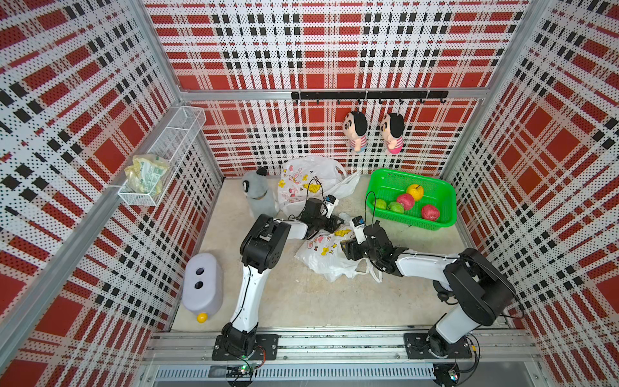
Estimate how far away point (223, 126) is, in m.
1.04
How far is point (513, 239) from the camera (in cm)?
83.3
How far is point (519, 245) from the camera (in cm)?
80.4
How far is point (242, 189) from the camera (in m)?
0.94
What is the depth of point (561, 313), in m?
0.67
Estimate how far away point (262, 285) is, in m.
0.65
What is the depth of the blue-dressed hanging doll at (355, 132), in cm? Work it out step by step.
Real size ≈ 16.0 cm
Edges: (355, 112), (355, 152)
Apparent size = 152 - 112 = 40 px
Focal length ≈ 240 px
Distance from the camera = focal length · real size / apparent size = 240 · 16.0 / 40 = 96.0 cm
